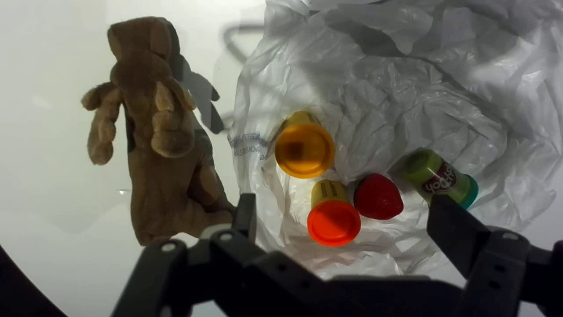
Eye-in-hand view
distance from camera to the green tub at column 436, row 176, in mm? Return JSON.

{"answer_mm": 298}

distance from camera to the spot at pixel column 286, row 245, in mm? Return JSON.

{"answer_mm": 318}

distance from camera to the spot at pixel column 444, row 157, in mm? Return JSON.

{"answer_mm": 327}

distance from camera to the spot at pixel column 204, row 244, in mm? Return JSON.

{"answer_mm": 117}

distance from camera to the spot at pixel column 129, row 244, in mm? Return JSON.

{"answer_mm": 406}

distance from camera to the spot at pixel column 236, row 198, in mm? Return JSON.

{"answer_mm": 362}

